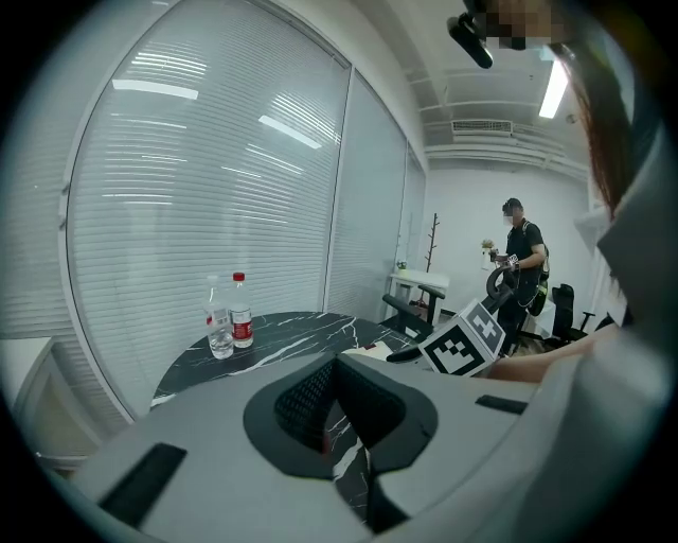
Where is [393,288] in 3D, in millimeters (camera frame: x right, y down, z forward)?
(594, 195, 1711)

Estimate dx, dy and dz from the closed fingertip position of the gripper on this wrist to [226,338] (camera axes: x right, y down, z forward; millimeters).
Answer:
(-311, 127, 246)

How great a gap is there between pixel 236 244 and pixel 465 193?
3157 mm

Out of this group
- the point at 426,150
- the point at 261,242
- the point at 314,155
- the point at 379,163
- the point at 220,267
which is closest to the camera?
the point at 220,267

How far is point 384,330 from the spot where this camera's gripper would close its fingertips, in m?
0.592

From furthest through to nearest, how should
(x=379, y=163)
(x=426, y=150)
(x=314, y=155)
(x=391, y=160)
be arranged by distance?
1. (x=426, y=150)
2. (x=391, y=160)
3. (x=379, y=163)
4. (x=314, y=155)

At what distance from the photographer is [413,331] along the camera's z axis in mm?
1114

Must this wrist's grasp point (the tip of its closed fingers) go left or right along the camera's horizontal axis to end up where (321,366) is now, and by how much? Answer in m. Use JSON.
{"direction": "left", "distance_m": 0.019}

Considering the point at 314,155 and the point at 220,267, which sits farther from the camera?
the point at 314,155

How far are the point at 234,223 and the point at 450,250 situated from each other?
2884mm

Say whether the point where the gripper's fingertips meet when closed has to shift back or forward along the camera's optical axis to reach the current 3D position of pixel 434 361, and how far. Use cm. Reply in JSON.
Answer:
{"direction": "forward", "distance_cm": 4.3}

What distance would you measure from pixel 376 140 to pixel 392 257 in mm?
1104

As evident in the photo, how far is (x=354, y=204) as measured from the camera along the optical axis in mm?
981

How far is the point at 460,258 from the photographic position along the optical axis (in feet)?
7.438

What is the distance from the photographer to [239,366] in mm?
341

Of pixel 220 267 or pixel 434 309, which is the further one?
pixel 434 309

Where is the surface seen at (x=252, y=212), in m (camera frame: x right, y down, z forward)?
(-0.333, -0.225, 0.547)

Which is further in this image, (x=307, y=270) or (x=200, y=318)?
(x=307, y=270)

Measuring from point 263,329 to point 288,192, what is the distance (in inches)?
22.44

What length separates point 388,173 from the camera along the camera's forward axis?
49.54 inches

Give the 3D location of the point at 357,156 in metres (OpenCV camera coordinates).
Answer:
(0.115, -0.748, 0.905)

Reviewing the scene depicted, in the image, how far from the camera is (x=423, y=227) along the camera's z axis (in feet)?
8.266

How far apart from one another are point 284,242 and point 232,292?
354mm

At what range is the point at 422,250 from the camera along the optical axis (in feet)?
8.456

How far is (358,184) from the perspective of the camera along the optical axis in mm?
970

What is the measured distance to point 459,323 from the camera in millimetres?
139

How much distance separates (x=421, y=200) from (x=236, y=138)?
2542mm
